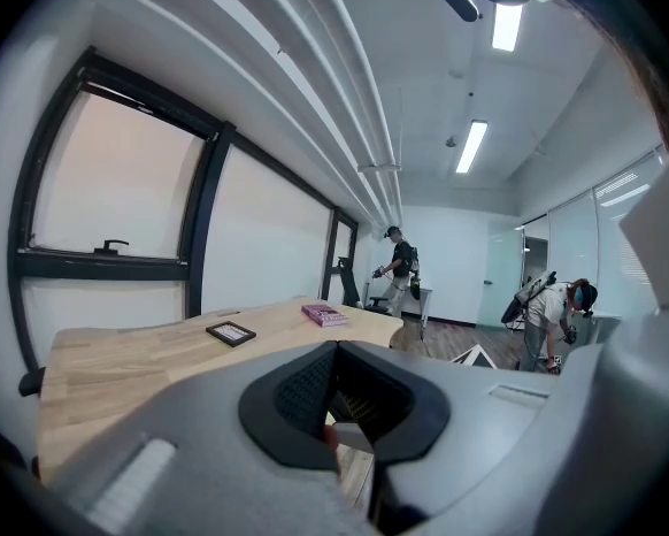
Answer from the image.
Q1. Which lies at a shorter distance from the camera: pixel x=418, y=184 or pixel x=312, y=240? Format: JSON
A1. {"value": "pixel x=312, y=240"}

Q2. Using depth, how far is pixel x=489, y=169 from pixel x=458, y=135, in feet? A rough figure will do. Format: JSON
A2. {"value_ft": 4}

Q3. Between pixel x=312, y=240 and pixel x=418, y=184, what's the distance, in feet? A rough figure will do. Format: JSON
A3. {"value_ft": 11}

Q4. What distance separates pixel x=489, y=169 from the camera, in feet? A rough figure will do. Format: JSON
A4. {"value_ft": 9}

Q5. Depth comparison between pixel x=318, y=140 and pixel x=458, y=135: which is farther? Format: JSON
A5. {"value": "pixel x=458, y=135"}

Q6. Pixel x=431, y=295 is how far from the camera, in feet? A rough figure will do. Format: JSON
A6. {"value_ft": 11}

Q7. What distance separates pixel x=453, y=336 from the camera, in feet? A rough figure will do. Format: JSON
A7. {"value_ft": 9}

